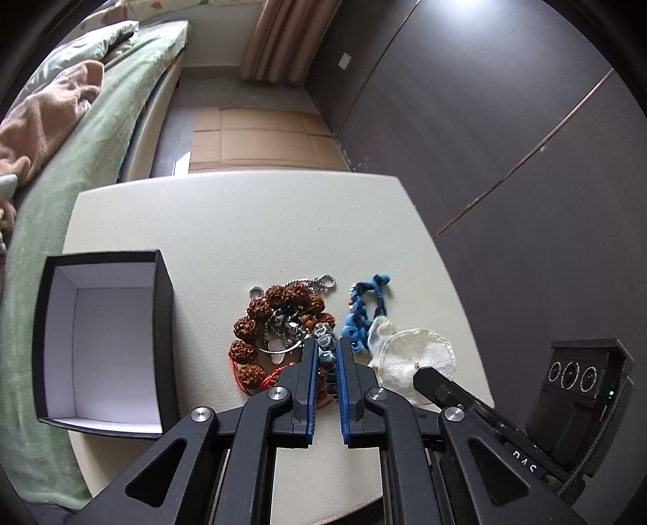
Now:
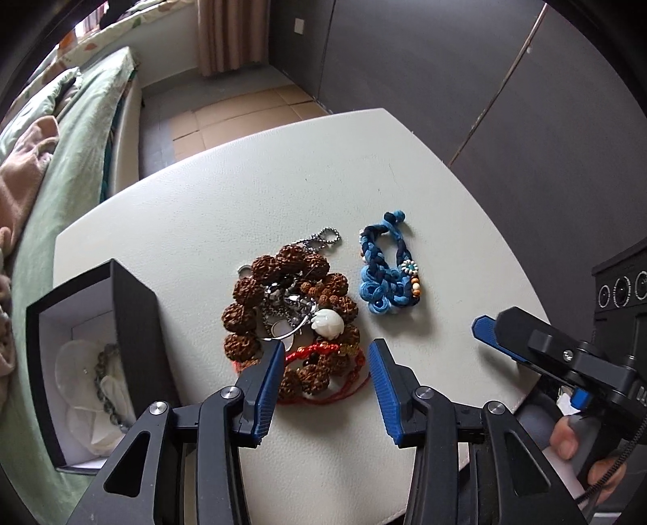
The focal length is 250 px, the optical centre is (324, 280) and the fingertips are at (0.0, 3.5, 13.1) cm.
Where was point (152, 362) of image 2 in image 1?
[165, 345]
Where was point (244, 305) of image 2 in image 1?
[255, 320]
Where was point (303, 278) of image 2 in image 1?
[304, 312]
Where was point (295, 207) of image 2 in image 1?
[305, 250]
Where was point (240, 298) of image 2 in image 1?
[253, 314]
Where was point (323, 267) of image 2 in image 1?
[321, 307]
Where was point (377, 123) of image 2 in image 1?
[387, 191]
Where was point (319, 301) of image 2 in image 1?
[312, 332]
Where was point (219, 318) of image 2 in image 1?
[225, 323]
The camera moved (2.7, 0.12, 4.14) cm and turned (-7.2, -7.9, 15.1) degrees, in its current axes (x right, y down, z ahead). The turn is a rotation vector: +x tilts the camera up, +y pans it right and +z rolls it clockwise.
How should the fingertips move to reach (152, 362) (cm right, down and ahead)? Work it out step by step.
Match in image 1: (165, 345)
Lens distortion: too large to triangulate
Estimated depth ≈ 11.4 cm
Right of the camera ≈ -10.0 cm
Down from the camera ≈ 4.8 cm
Offset = (right, down, depth) - fingertips = (-10.0, 4.8, 11.4) - (0.0, 3.5, 13.1) = (-10.0, 1.3, -1.7) cm
Between the fingers? no
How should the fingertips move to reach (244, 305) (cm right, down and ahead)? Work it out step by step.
Match in image 1: (255, 320)
Lens distortion: small
With the camera's turn undone = (255, 320) rotated by (7.2, 7.9, -15.1) degrees = (300, 299)
Parallax in x = 300 - 244 = 56 px
Pixels from centre = 300 - 324 = -24 px
Depth = (focal length * move right - pixels from centre * move ahead) / parallax = (250 * 2.7 - (-24) * 4.14) / 56 = (675 - (-99.36)) / 56 = 774.36 / 56 = 13.8 cm
Right of the camera ≈ -4.7 cm
Down from the camera ≈ 1.4 cm
Offset = (right, down, depth) - fingertips = (-4.7, 1.4, 13.8) - (0.0, 3.5, 13.1) = (-4.7, -2.1, 0.7) cm
Between the fingers? maybe
